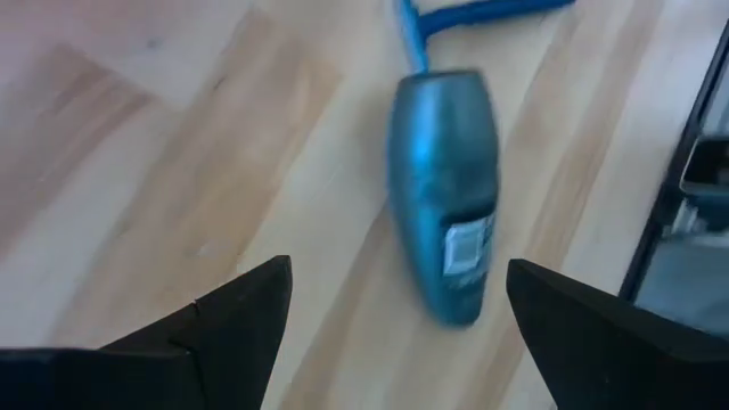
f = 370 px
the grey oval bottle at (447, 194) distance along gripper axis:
0.038 meters.
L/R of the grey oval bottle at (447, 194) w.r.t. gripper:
Right.
